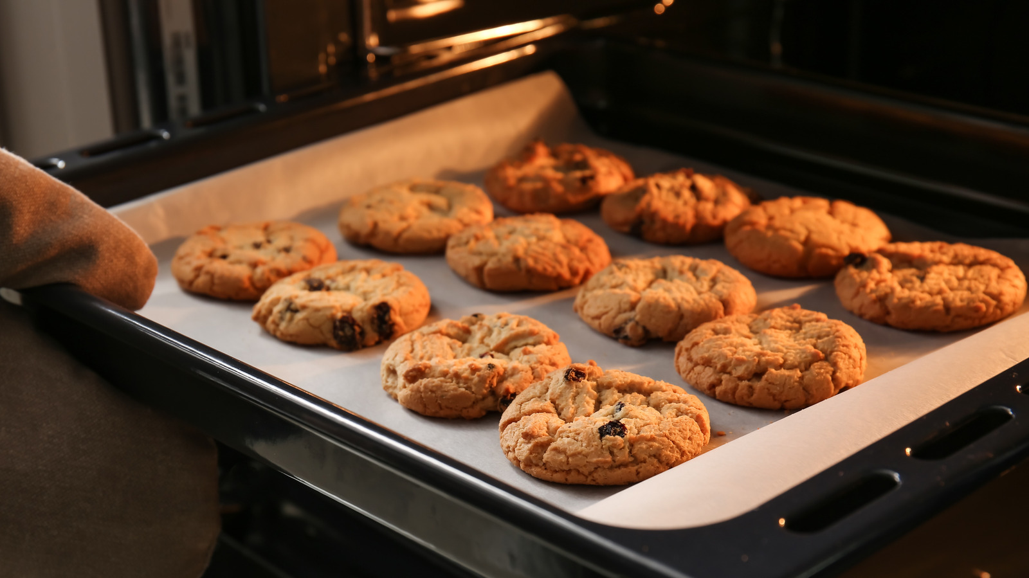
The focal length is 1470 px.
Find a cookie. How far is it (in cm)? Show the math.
Pixel: (601, 426)
Endpoints: (500, 428), (710, 424)
Apparent size = sqrt((710 - 500)^2 + (428 - 424)^2) = 210 px
Actual size ≈ 8.4 cm
Distance from the camera = focal length * actual size / apparent size = 1470 * 8.4 / 210 = 58.8 cm
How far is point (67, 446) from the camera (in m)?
0.60
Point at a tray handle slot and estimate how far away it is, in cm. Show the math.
Pixel: (842, 503)
Endpoints: (786, 529), (898, 475)
Apparent size = sqrt((898 - 786)^2 + (529 - 475)^2) = 124 px
Actual size ≈ 4.2 cm
Distance from the camera = focal length * actual size / apparent size = 1470 * 4.2 / 124 = 49.8 cm
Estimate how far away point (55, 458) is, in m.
0.60
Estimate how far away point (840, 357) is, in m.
0.64
